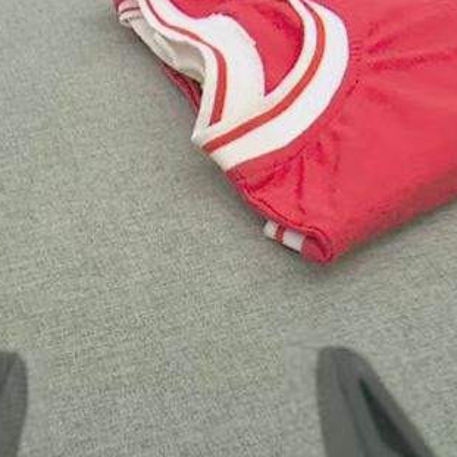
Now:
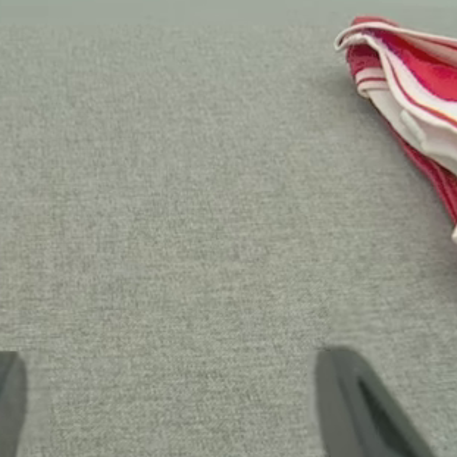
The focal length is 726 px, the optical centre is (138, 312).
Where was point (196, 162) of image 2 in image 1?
out of view
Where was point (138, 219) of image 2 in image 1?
out of view
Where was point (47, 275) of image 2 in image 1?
out of view
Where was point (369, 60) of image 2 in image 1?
out of view
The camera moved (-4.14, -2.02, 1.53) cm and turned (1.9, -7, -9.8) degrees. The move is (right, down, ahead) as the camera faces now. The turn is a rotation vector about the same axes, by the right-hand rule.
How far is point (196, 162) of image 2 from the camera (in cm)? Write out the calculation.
In image 1: out of view, so can't triangulate
Depth ≈ 28.0 cm
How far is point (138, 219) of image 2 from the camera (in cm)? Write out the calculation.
In image 1: out of view, so can't triangulate
Depth ≈ 25.2 cm
